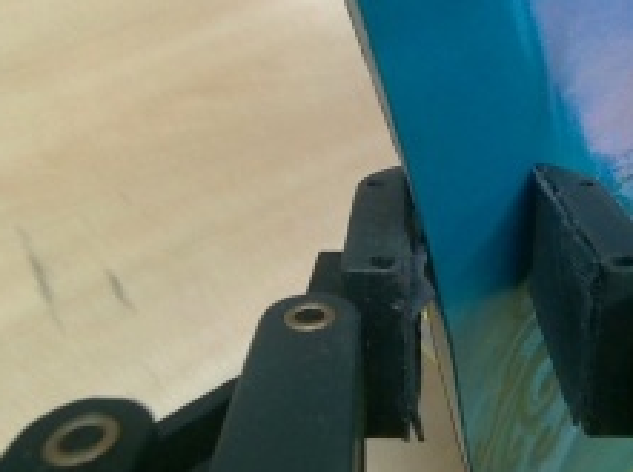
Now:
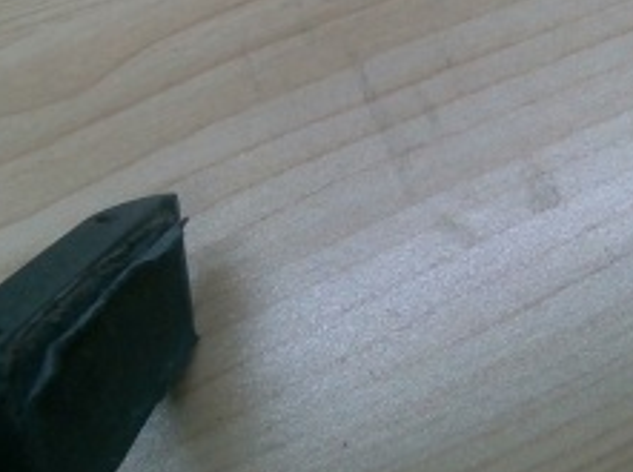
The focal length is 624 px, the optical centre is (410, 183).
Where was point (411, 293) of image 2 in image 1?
out of view
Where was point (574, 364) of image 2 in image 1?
out of view
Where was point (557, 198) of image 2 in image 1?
out of view
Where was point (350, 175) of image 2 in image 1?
out of view
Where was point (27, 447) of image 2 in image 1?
on the gripper
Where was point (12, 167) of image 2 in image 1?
out of view
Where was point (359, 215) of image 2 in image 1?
out of view
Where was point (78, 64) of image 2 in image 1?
out of view
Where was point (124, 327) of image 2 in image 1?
on the gripper
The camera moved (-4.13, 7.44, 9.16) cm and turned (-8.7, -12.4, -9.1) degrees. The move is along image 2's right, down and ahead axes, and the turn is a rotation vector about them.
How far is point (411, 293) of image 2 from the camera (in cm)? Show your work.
Same point in image 1: out of view, so can't triangulate
Depth ≈ 10.2 cm
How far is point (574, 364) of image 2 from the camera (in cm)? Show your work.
Same point in image 1: out of view, so can't triangulate
Depth ≈ 9.7 cm
